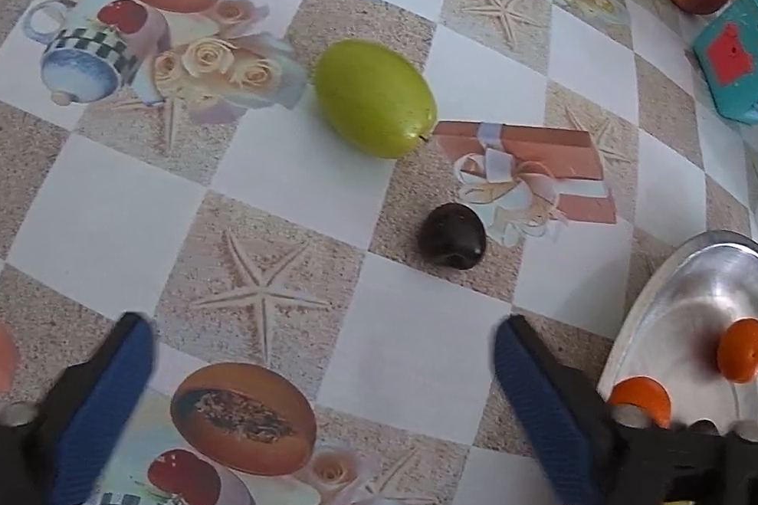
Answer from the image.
**Regarding the picture, is the green fruit at column 377, row 100 down or up from the orange at column 641, row 391?**
up

**is the orange at column 641, row 391 left or right of the green fruit at column 377, row 100 in this picture?**
right

**Is the green fruit at column 377, row 100 too wide to fit in the gripper, which opens to 2cm? (yes/no)**
Yes

